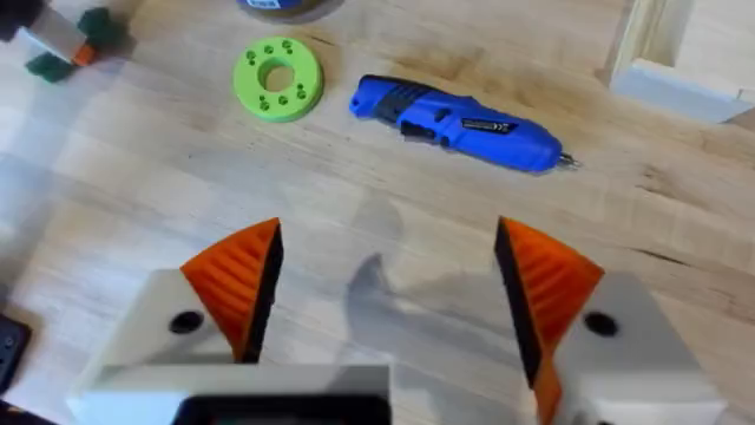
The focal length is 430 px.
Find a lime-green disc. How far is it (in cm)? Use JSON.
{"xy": [278, 106], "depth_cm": 43.3}
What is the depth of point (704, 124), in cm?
43.1
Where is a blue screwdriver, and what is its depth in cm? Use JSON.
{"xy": [437, 117], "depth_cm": 40.5}
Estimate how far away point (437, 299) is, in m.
0.417
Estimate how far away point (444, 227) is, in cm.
42.7
